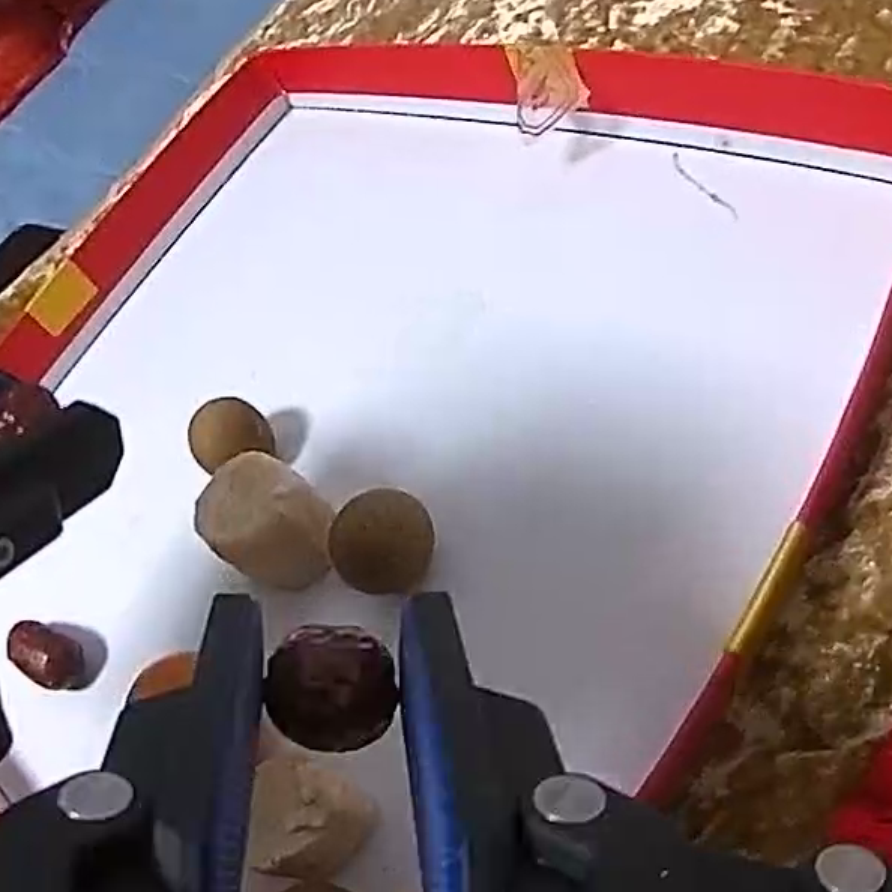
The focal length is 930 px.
> Does the small round brown fruit @ [379, 538] surpass 1.9in in width?
No
> Estimate depth: the red-rimmed white tray.
Around 8.4in
